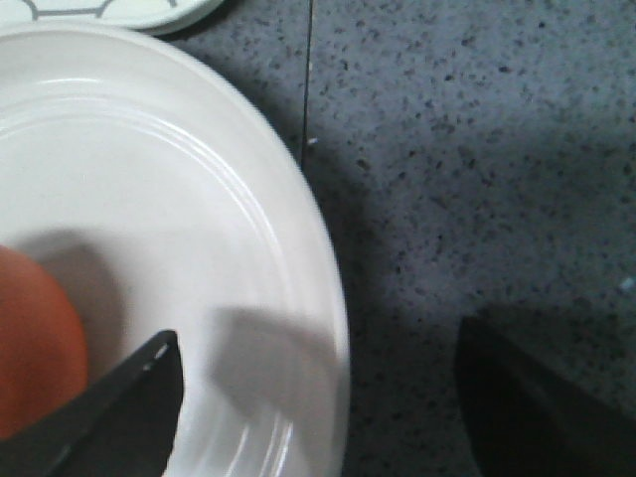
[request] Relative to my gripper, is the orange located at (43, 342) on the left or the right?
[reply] left
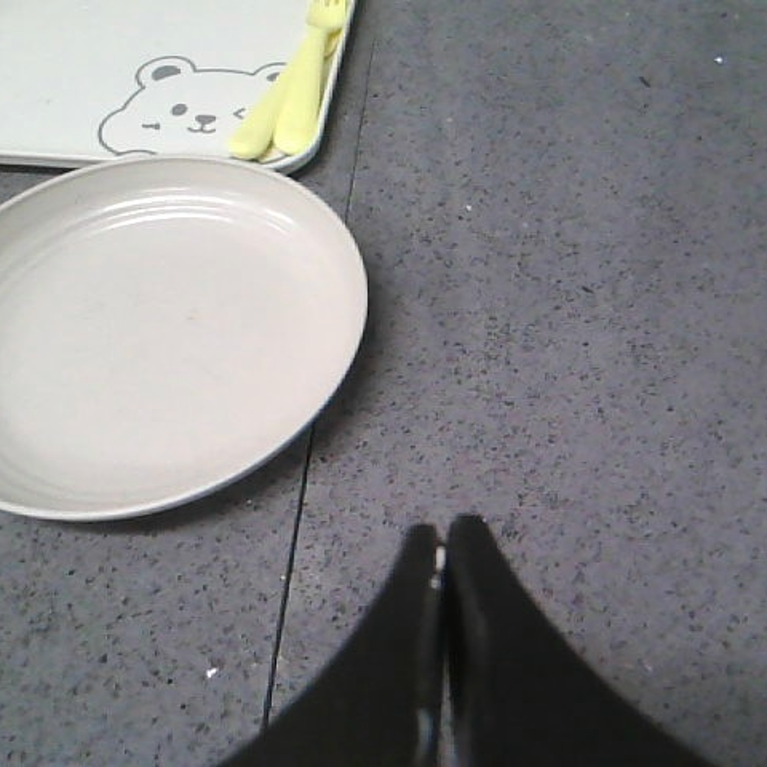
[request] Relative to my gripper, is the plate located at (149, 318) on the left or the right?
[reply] left
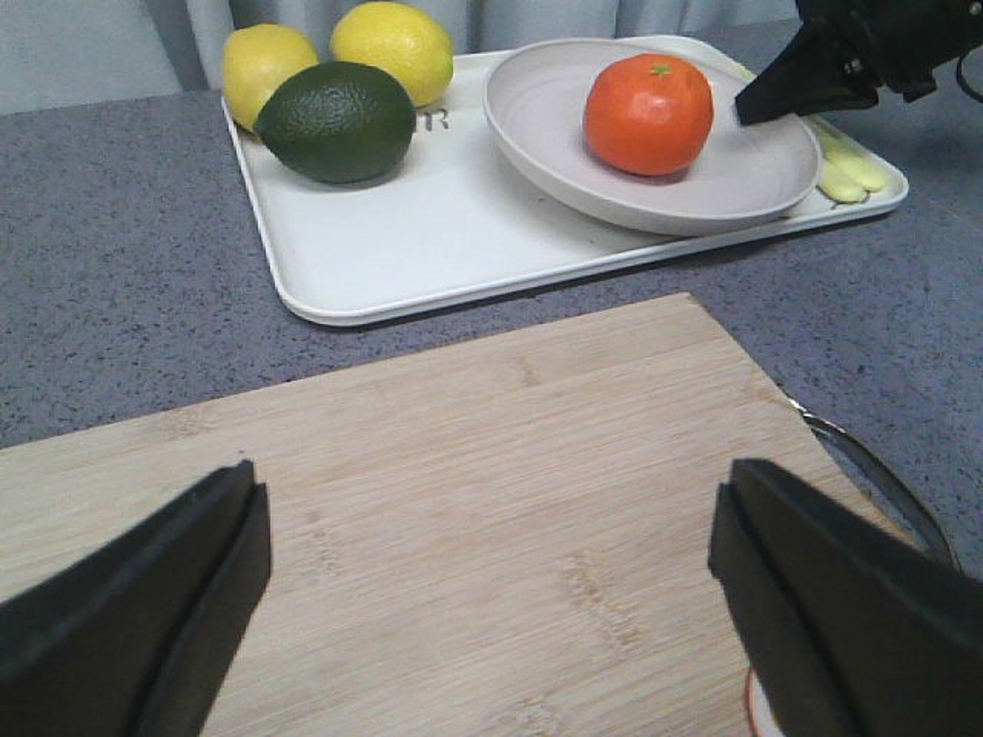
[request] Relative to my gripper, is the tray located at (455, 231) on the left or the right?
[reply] left
